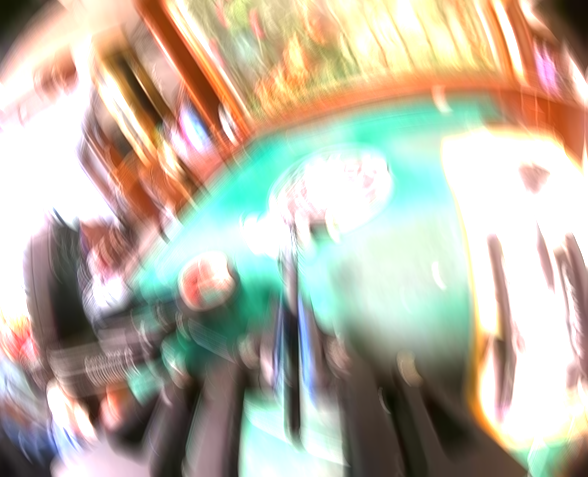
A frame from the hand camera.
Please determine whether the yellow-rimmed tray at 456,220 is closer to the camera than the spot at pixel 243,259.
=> Yes
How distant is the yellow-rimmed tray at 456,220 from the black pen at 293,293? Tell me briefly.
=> Approximately 7.5 inches.
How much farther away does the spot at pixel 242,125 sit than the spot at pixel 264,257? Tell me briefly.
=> Approximately 46.0 inches.
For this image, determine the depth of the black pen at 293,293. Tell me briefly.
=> Roughly 4.8 inches.
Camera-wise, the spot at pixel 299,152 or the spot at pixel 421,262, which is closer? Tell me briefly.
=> That's the spot at pixel 421,262.
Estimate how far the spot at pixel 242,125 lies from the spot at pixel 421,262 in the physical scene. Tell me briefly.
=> Close to 64.2 inches.
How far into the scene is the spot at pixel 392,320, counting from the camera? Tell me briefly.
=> Looks like 6.2 inches.
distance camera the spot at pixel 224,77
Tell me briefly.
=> Depth: 48.1 inches.
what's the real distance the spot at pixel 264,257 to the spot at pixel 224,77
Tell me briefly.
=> About 63.1 inches.
